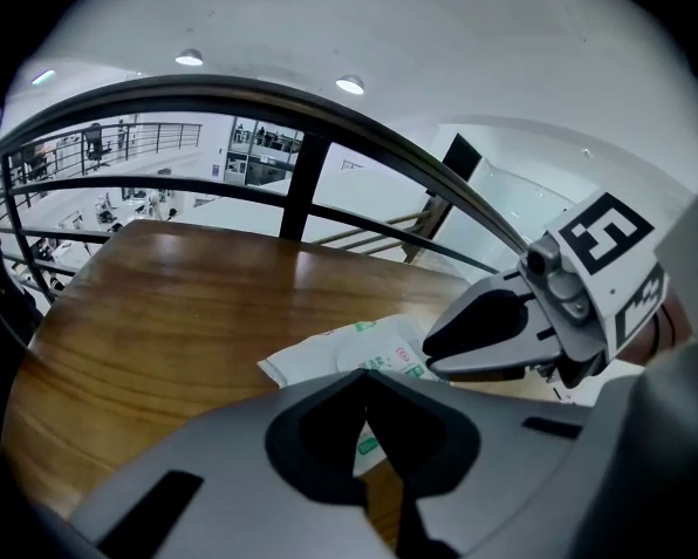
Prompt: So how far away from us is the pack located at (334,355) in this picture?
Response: Around 0.15 meters.

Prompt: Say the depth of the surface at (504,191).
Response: Around 2.68 meters.

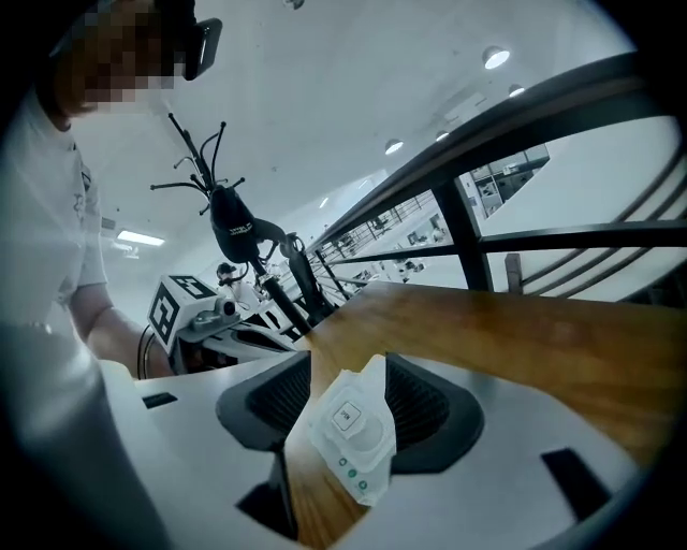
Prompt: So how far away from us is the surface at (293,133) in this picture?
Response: Around 2.76 meters.

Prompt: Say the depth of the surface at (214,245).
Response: Around 3.41 meters.

